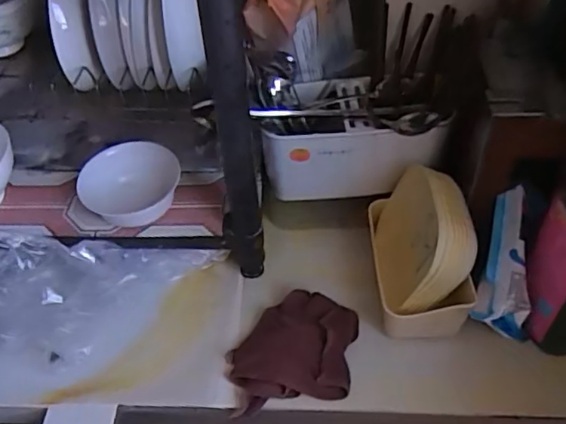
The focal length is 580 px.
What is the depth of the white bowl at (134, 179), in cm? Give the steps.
Edges: (76, 181), (179, 181)
Actual size ~ 11.3 cm
Size in pixels = 179 - 76 = 103 px
Depth = focal length * actual size / size in pixels = 580 * 11.3 / 103 = 63.6 cm
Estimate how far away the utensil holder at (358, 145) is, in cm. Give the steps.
Edges: (261, 140), (450, 122)
Actual size ~ 21.4 cm
Size in pixels = sqrt((450 - 261)**2 + (140 - 122)**2) = 190 px
Depth = focal length * actual size / size in pixels = 580 * 21.4 / 190 = 65.3 cm
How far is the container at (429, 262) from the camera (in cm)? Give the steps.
Edges: (413, 166), (437, 337)
Actual size ~ 18.1 cm
Size in pixels = sqrt((437 - 413)**2 + (337 - 166)**2) = 173 px
Depth = focal length * actual size / size in pixels = 580 * 18.1 / 173 = 60.7 cm
